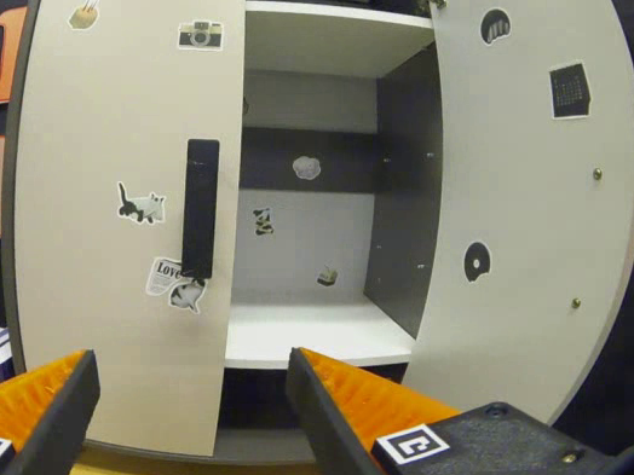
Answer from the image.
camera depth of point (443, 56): 404 millimetres
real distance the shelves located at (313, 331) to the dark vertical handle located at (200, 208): 306 millimetres
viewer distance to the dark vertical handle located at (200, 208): 347 millimetres
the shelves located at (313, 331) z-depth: 562 millimetres
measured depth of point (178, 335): 405 millimetres
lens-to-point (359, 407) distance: 117 millimetres
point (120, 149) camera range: 350 millimetres
